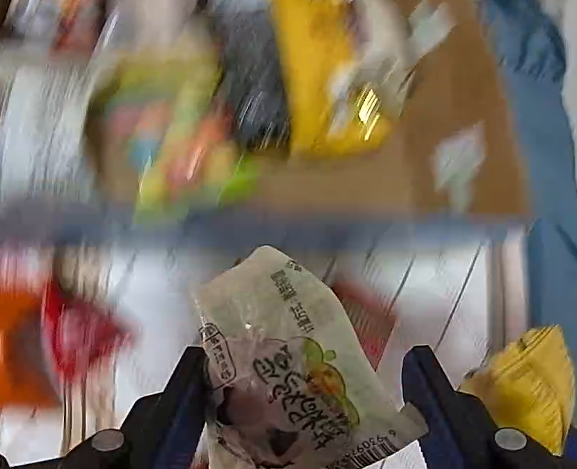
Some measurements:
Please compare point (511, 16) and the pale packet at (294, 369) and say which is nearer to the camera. pale packet at (294, 369)
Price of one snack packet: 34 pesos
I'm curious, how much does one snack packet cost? 34 pesos
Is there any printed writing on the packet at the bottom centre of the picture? Yes, there is.
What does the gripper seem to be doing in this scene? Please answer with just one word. Grasping
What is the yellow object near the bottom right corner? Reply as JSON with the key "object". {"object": "crinkled yellow packet"}
